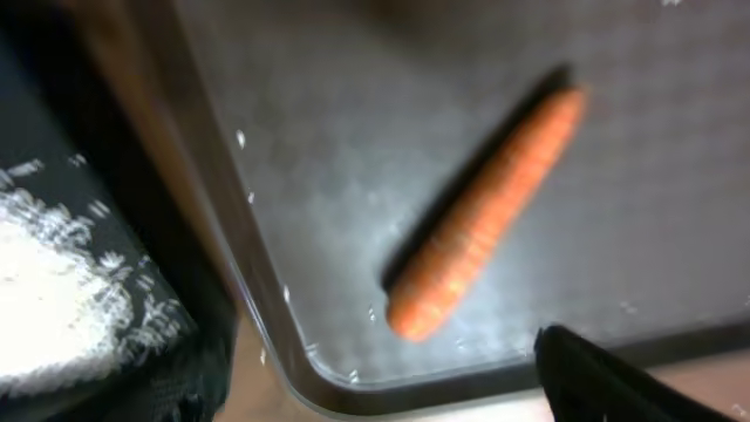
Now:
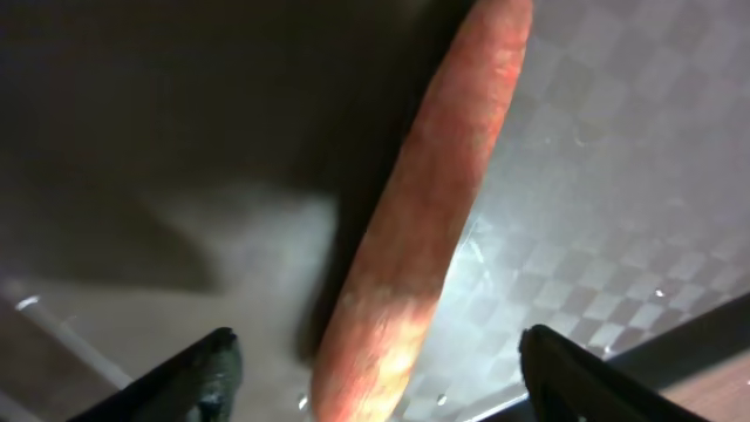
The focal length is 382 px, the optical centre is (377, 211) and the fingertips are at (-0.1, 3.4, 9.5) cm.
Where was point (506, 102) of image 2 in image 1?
[541, 179]
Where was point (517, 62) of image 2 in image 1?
[554, 151]
